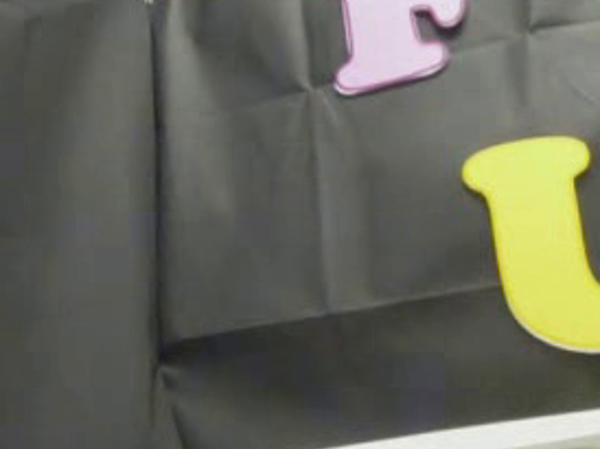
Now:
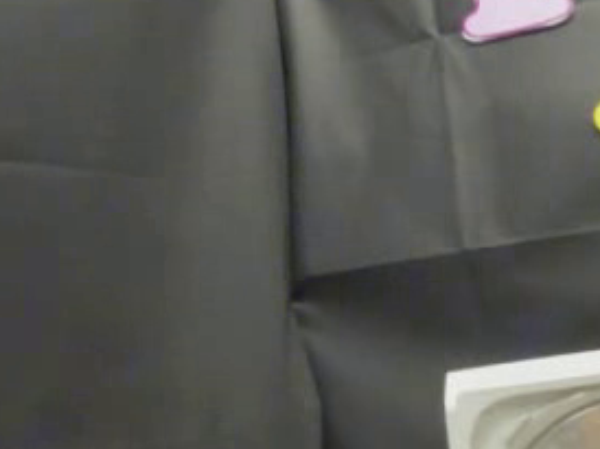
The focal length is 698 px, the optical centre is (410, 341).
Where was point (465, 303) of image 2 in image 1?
[331, 367]
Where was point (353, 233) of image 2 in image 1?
[219, 295]
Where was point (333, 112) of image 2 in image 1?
[203, 167]
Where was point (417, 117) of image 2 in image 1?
[285, 172]
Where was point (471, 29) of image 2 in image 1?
[344, 81]
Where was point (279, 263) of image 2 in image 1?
[144, 327]
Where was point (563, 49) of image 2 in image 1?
[436, 100]
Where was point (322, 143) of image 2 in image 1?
[191, 199]
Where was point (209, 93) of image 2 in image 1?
[77, 147]
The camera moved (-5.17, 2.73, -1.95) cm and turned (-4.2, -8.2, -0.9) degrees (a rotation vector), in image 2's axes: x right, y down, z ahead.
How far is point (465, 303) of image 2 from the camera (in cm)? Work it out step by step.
In image 1: (331, 367)
Lens distortion: small
With the camera's turn undone = (331, 367) rotated by (4.2, 8.2, 0.9) degrees = (431, 315)
Parallax in x = 431 - 465 = -34 px
Pixels from centre = 431 - 410 = 21 px
Depth = (focal length * move right - pixels from centre * move ahead) / parallax = (698 * (-5.17) - 21 * (-1.95)) / (-34) = (-3608.66 - (-40.95)) / (-34) = -3567.71 / (-34) = 104.9 cm
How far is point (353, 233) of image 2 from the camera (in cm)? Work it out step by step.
In image 1: (219, 295)
Lens distortion: too large to triangulate
Depth by eye ≈ 112.8 cm
